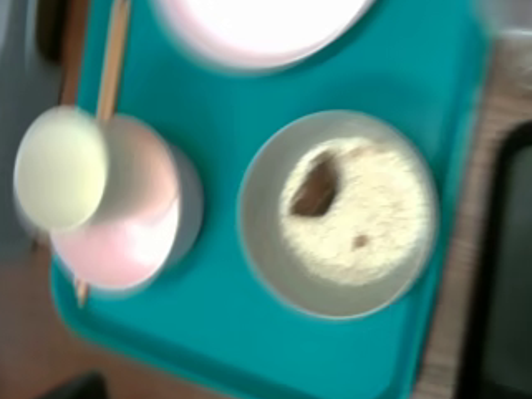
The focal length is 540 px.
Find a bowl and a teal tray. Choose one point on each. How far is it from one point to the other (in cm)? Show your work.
Bowl: at (327, 298), depth: about 33.9 cm
Teal tray: at (327, 371), depth: about 36.5 cm
Gap across the image: about 5.4 cm
Depth gap = 36.5 - 33.9 = 2.6 cm
Total distance = sqrt(gap across the image^2 + depth gap^2) = sqrt(5.4^2 + 2.6^2) = 6.0 cm
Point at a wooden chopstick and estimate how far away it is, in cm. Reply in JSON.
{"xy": [121, 4], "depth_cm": 41.8}
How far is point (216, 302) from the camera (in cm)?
39.7
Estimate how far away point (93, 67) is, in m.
0.423
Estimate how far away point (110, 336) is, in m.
0.423
